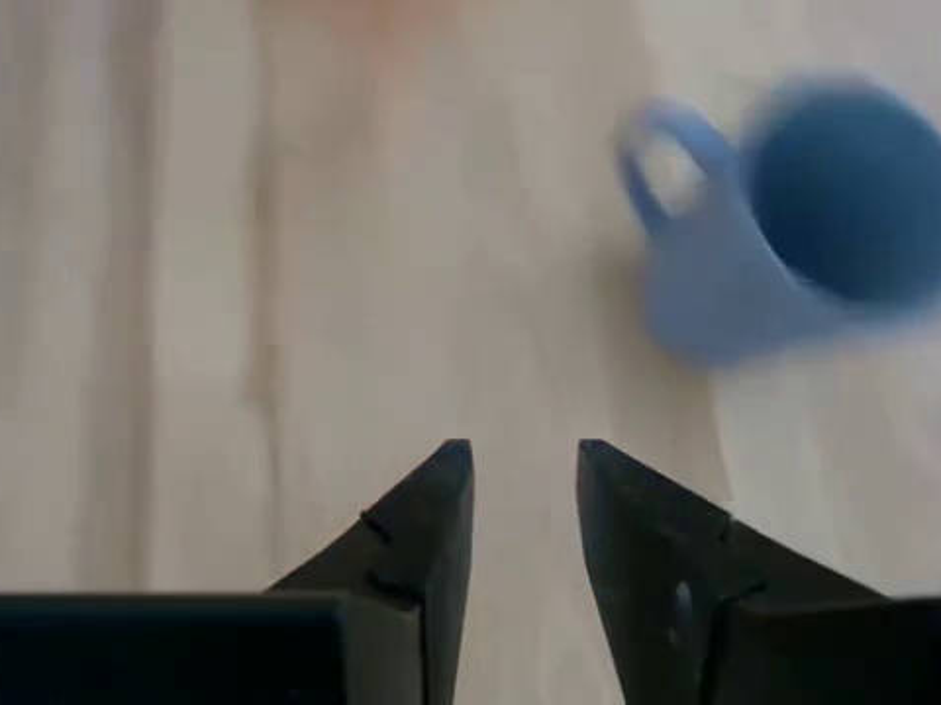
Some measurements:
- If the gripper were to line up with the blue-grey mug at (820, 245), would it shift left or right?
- From what I can see, right.
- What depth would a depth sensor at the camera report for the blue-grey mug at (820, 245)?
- Estimated at 24.7 cm.
